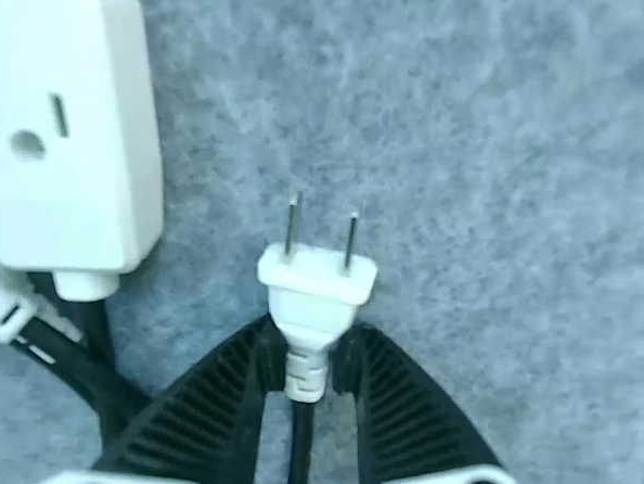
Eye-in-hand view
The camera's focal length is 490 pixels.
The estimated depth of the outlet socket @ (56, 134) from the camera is 8 cm.
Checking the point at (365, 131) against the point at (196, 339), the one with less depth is the point at (365, 131).
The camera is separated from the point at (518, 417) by 12 cm.
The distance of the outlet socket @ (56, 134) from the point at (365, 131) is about 5 cm.
